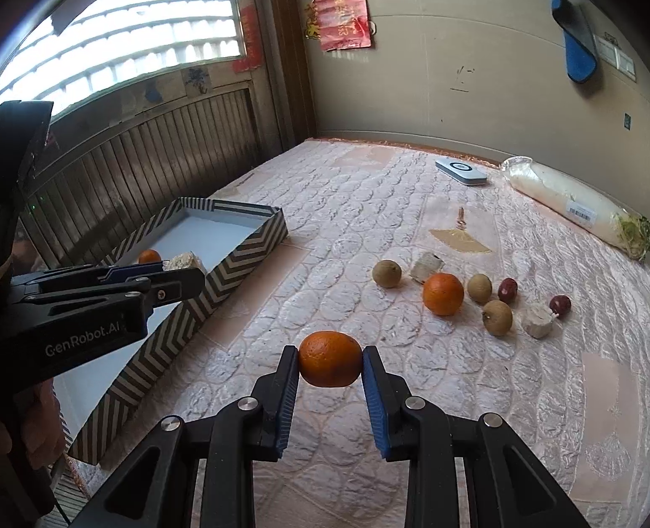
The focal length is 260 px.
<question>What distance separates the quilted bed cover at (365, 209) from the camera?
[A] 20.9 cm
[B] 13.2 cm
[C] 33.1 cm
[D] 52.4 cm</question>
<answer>[C] 33.1 cm</answer>
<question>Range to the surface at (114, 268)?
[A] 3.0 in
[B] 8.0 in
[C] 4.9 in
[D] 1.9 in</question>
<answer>[C] 4.9 in</answer>
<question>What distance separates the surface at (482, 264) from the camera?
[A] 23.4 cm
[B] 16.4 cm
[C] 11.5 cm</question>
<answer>[A] 23.4 cm</answer>
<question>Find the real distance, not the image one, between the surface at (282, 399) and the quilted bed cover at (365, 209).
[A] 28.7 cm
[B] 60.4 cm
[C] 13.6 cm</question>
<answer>[A] 28.7 cm</answer>
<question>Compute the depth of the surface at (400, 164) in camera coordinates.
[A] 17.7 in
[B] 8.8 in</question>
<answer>[A] 17.7 in</answer>
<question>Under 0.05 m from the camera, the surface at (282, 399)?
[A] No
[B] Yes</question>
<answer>[A] No</answer>
